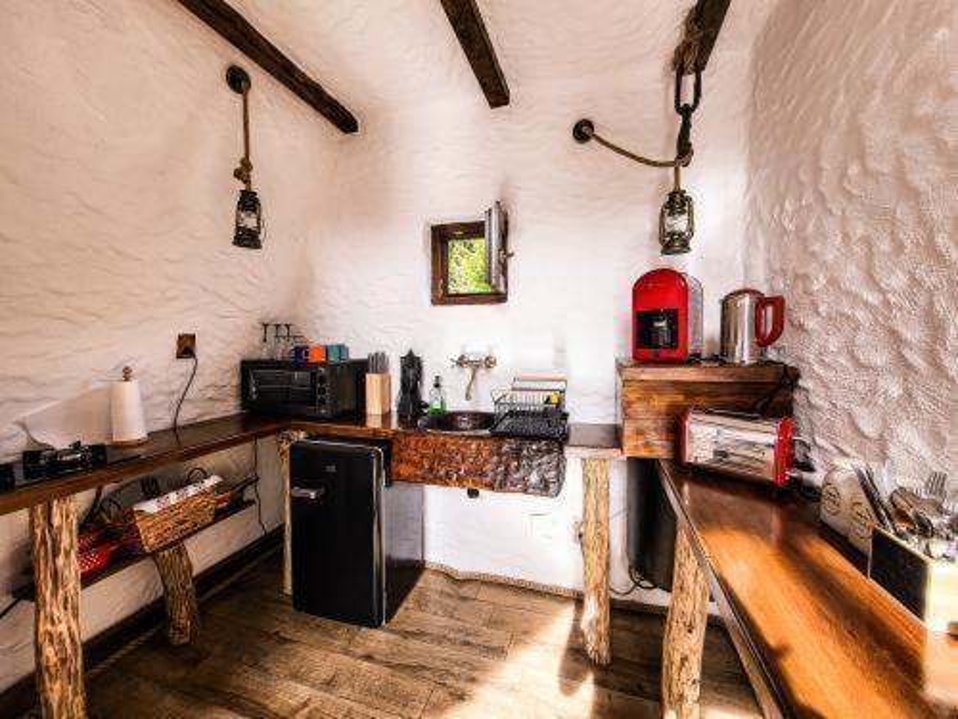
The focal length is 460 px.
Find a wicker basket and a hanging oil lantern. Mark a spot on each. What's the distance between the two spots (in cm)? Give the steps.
Wicker basket: at (165, 522), depth ≈ 159.1 cm
Hanging oil lantern: at (246, 175), depth ≈ 173.3 cm
Difference across the image ≈ 128.1 cm
Depth difference = 173.3 − 159.1 = 14.2 cm
Total distance = √(difference across the image² + depth difference²) = √(128.1² + 14.2²) = 128.9 cm
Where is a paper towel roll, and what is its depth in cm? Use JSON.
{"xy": [127, 411], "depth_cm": 161.1}
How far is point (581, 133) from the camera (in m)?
1.936
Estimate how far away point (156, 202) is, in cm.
169.8
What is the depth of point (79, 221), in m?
1.518
